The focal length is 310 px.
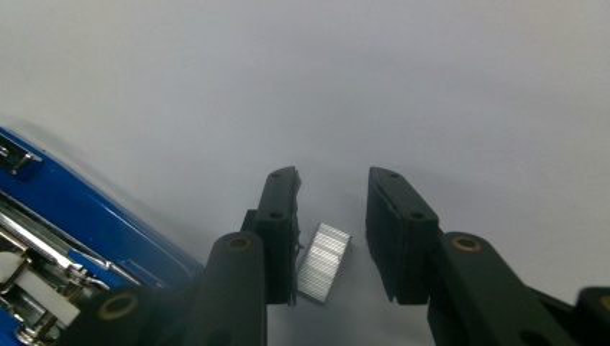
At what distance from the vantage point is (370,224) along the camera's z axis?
8.9 centimetres

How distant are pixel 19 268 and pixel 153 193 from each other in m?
0.05

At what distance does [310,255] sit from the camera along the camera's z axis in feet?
0.37

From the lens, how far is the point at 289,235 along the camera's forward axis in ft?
0.23

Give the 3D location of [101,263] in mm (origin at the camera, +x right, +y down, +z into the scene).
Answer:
(-58, 26, 88)

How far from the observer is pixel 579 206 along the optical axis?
0.12 meters

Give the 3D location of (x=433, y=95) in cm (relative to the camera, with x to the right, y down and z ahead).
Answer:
(5.8, -3.4, 14.0)

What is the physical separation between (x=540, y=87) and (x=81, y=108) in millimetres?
211

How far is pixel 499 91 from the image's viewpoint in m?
0.14

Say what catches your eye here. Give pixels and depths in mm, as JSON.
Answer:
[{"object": "blue stapler", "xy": [65, 209], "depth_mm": 114}]

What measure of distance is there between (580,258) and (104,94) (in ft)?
0.68

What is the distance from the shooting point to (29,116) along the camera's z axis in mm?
146

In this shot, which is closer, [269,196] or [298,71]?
[269,196]

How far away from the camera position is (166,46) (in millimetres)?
160

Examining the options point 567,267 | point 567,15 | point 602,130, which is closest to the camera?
point 567,267

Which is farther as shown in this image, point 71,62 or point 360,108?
point 71,62

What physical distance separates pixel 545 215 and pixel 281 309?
0.338ft

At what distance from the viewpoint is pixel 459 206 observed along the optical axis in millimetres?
118
